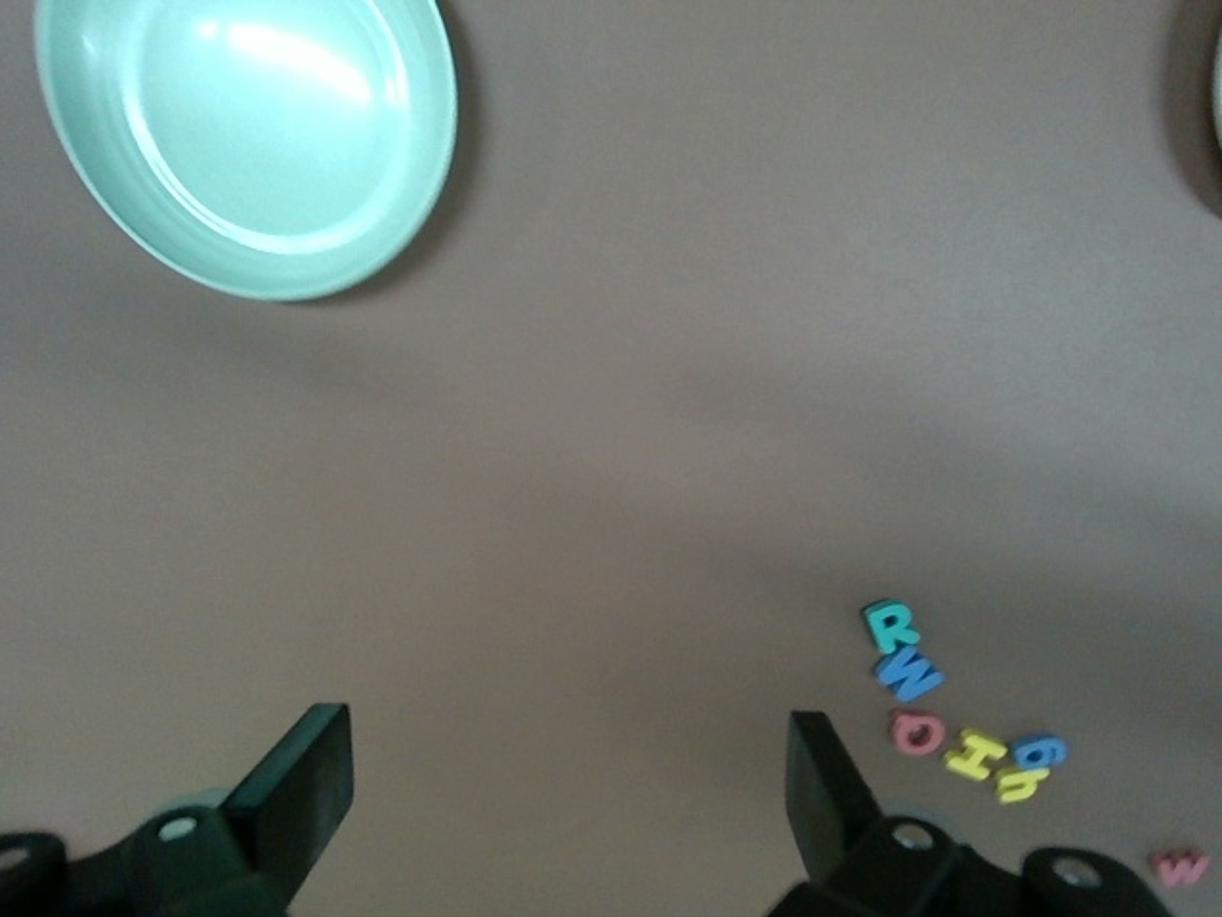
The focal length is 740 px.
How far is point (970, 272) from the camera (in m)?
0.41
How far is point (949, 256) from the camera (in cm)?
41.1
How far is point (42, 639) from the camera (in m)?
0.48
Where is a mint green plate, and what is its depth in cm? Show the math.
Position in the image: (264, 142)
Opposite edges: (65, 149), (451, 149)
Span in pixels = 451 - 65 = 386 px
Real span ≈ 18.8 cm
Depth = focal length × real span / span in pixels = 740 × 18.8 / 386 = 36.0 cm
